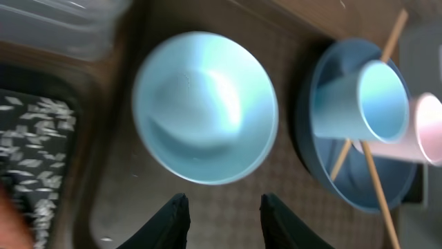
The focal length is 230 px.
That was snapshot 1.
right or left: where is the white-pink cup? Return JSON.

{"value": "right"}

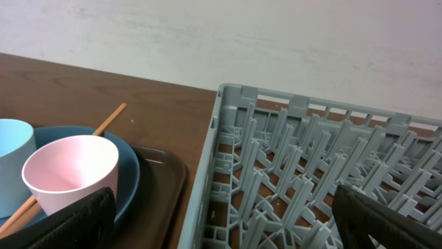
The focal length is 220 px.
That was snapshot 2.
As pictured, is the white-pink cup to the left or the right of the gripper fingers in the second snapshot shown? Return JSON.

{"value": "left"}

